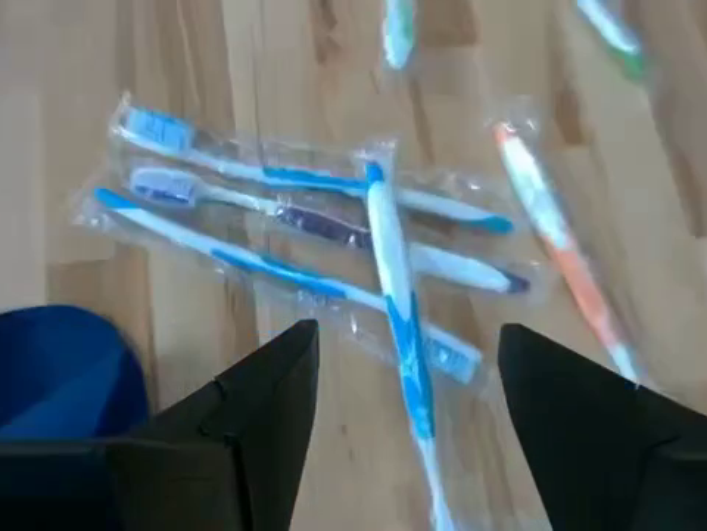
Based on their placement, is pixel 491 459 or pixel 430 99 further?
pixel 430 99

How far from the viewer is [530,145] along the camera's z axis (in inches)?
9.48

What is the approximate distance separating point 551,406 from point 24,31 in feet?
0.93

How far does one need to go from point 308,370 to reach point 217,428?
0.03 m

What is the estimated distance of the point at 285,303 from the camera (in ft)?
0.70

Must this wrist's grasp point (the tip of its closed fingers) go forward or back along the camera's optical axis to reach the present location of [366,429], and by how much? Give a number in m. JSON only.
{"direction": "forward", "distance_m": 0.096}

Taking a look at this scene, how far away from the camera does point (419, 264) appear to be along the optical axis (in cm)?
21.8

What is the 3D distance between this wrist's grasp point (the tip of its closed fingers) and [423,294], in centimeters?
11.2

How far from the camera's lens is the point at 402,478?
201mm

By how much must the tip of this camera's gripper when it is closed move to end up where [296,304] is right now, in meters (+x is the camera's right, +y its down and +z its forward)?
(-0.039, -0.002, 0.106)

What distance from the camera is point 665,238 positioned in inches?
9.22

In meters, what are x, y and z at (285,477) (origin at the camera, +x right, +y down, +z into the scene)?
(-0.011, 0.035, 0.080)

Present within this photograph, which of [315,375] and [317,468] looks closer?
[315,375]

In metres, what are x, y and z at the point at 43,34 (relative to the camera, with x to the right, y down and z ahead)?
(-0.151, -0.112, 0.236)

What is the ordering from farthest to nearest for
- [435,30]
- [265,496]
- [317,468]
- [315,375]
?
1. [435,30]
2. [317,468]
3. [315,375]
4. [265,496]

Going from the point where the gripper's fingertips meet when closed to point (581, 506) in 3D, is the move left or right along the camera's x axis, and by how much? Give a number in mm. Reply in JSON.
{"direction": "right", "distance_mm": 22}

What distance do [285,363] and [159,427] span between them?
25mm

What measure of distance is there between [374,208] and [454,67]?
3.80 inches

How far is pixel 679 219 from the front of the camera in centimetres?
23.7

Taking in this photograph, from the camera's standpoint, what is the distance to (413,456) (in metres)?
0.20

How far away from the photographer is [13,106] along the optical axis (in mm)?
226

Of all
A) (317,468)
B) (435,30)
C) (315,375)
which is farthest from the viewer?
(435,30)

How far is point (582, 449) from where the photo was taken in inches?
2.81

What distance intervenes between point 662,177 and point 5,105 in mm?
325

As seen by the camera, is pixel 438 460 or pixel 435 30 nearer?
pixel 438 460

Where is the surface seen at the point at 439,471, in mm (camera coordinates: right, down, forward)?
(37, 88, 202)

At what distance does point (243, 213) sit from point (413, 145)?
0.291 feet
